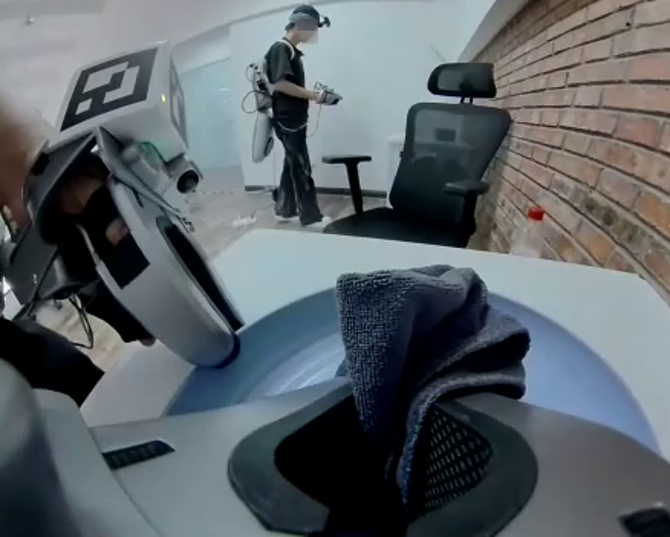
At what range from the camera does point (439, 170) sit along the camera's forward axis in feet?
3.009

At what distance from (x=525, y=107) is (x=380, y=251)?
88.7 centimetres

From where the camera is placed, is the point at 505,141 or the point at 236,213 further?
the point at 236,213

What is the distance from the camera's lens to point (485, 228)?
95.0 cm

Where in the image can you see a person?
[300,106]

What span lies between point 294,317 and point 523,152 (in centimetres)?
91.3

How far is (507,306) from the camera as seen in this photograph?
0.432 ft

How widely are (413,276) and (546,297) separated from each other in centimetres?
20.2

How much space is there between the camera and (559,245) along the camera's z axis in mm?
390

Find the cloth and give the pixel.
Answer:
(424, 328)

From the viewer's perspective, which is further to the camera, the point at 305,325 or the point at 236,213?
the point at 236,213

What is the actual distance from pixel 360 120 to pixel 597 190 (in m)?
2.275

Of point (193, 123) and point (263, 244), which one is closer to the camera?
point (263, 244)

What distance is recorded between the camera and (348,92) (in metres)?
1.951

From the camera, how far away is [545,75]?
1.277 ft

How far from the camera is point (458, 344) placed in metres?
0.085

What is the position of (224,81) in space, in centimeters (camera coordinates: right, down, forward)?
(-146.6, -221.9, 231.2)

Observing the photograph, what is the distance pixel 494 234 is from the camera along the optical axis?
0.825 m

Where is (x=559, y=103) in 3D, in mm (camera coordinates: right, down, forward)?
(583, -461, 352)
